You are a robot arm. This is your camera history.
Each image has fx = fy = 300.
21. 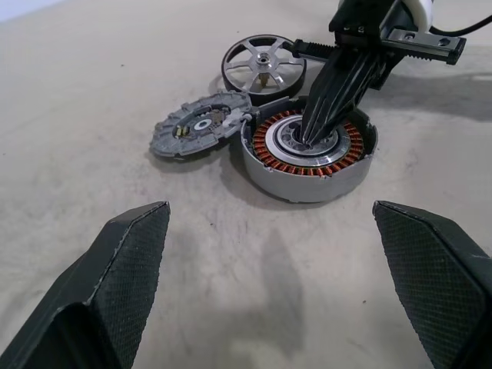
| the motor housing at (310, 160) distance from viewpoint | 0.18 m |
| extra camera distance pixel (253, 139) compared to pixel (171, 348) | 0.06 m |
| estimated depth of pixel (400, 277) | 0.09 m |
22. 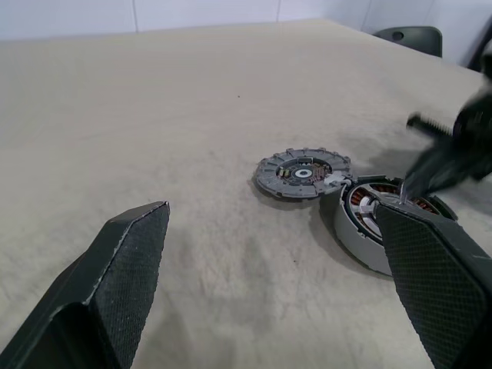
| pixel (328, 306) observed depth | 0.19 m |
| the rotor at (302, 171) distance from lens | 0.27 m |
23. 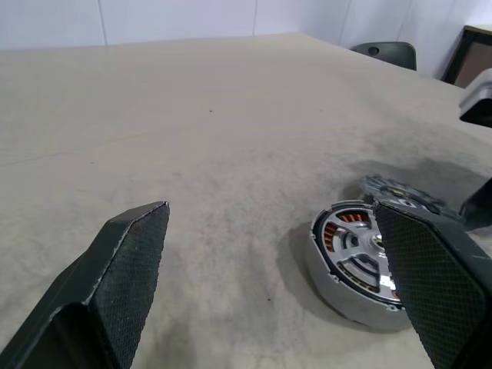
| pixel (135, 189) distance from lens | 0.26 m |
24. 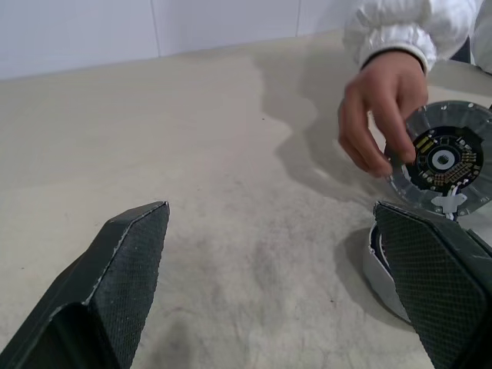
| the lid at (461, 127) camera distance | 0.21 m |
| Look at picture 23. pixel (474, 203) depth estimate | 0.24 m |
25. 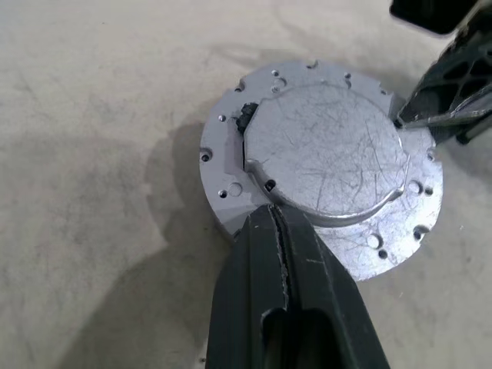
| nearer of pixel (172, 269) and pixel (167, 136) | pixel (172, 269) |
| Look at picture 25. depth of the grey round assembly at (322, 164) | 0.11 m |
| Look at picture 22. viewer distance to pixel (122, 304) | 0.07 m |
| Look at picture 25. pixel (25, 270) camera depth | 0.10 m |
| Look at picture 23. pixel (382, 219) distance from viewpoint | 0.10 m |
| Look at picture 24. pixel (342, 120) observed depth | 0.25 m |
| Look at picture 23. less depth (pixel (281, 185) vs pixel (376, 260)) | pixel (376, 260) |
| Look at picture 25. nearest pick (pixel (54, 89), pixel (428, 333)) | pixel (428, 333) |
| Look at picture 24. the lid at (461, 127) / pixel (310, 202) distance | 0.13 m |
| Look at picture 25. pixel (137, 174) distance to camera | 0.13 m |
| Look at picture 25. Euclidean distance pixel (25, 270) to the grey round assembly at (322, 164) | 0.11 m |
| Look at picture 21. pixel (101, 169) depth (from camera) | 0.23 m |
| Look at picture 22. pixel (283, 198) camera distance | 0.26 m |
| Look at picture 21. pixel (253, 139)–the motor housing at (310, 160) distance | 0.05 m |
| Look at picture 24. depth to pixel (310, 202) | 0.28 m |
